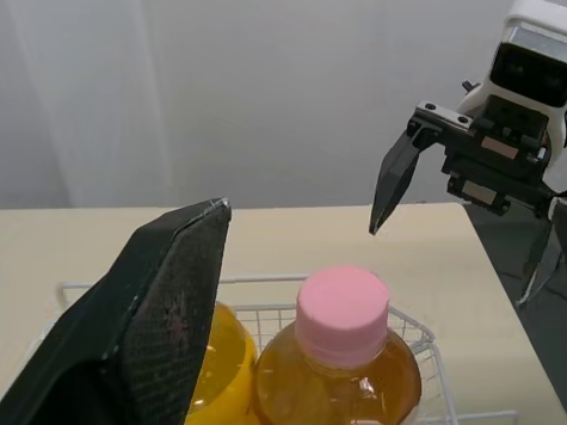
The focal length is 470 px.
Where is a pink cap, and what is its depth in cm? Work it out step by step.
Location: (340, 302)
Edges: (337, 368), (345, 265)
Size in the image = √((345 - 337)² + (368 - 265)²) = 103 px
Real size ≈ 3.5 cm
Depth = focal length · real size / size in the image = 470 · 3.5 / 103 = 16.0 cm
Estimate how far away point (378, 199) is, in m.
0.222
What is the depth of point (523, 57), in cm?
20.9
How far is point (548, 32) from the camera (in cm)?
21.6
